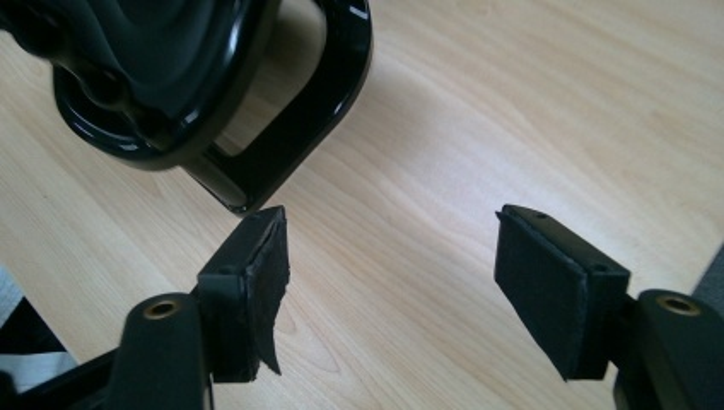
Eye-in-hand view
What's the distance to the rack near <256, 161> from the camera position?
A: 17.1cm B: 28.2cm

B

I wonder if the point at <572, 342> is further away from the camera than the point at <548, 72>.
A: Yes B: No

B

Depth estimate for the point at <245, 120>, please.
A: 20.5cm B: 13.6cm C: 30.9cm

C

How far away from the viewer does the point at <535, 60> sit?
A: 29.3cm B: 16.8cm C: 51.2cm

A

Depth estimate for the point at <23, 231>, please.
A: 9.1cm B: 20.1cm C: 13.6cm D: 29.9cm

D

